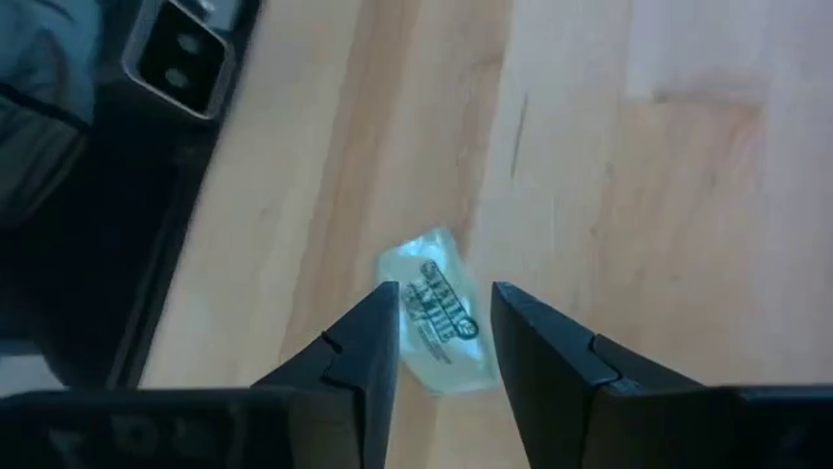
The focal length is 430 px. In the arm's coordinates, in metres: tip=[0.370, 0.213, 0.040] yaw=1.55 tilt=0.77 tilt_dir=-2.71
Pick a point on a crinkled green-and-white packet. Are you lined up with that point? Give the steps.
Crinkled green-and-white packet: at (444, 339)
Where the gripper would land, going straight down: (494, 321)
Offset right in the image ~ -0.015 m
Offset up in the image ~ -0.006 m
Image right, in the arm's axes = (cos(yaw), sin(yaw)) = (cos(1.55), sin(1.55)) = (0.021, 1.000)
Image up, in the arm's axes = (-sin(yaw), cos(yaw)) = (-1.000, 0.021)
Move = offset right * image right + offset up * image up = -0.015 * (0.021, 1.000) + (-0.006) * (-1.000, 0.021) = (0.006, -0.015) m
Target = tip + move = (0.370, 0.213) + (0.006, -0.015) = (0.376, 0.198) m
Length of the move = sqrt(0.006**2 + (-0.015)**2) = 0.016 m
Lined up (within 0.02 m)? 0.016 < 0.02, so yes
